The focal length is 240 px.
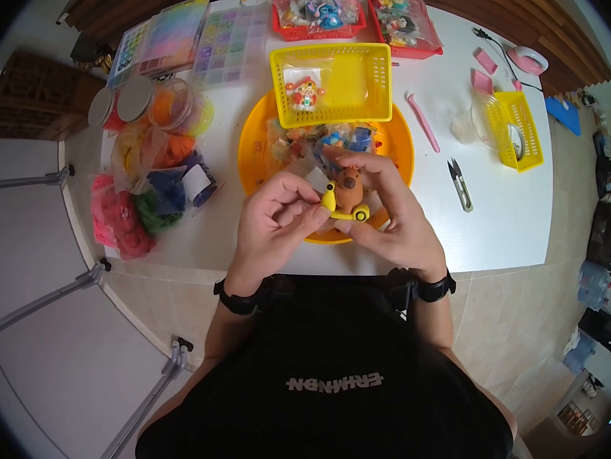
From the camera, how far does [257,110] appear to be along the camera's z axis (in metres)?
0.314

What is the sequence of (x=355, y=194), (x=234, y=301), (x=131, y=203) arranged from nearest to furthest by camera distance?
(x=355, y=194) < (x=234, y=301) < (x=131, y=203)

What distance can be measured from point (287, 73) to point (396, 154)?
0.703 feet

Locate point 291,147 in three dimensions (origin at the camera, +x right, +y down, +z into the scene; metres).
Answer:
(-0.020, -0.116, 0.320)

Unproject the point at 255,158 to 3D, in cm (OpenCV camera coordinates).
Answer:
(-8.1, -11.5, 36.2)

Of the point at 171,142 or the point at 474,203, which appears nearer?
the point at 171,142

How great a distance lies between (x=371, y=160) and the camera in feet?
0.680

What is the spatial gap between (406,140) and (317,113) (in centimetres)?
14.0

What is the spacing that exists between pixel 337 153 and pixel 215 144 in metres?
0.245

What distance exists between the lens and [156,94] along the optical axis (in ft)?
0.901

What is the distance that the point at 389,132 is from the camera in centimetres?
34.7

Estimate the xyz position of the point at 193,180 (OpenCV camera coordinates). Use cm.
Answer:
(-18.1, -7.9, 34.5)

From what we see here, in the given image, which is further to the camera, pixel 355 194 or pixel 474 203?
pixel 474 203

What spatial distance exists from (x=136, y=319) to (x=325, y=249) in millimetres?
1435

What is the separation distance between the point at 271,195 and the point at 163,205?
0.726ft

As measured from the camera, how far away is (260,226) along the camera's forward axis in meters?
0.236

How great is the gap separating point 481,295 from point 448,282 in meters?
1.254

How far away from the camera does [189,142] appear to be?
347 mm

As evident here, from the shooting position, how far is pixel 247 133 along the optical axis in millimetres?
324

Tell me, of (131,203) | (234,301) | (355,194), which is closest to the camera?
(355,194)

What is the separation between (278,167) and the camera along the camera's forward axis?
13.73 inches

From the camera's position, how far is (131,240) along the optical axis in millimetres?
343
